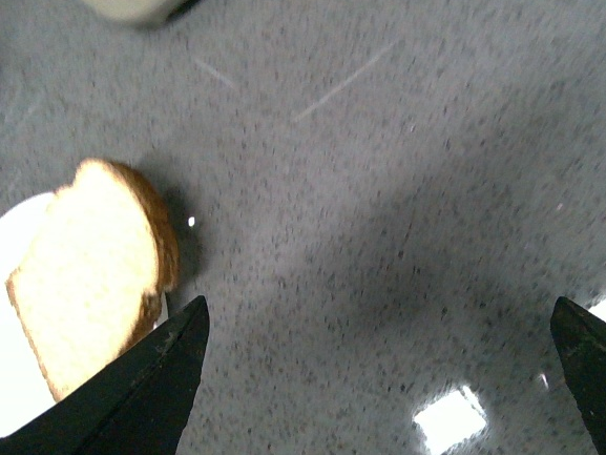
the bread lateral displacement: Left by 140 millimetres.
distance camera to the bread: 229 millimetres.
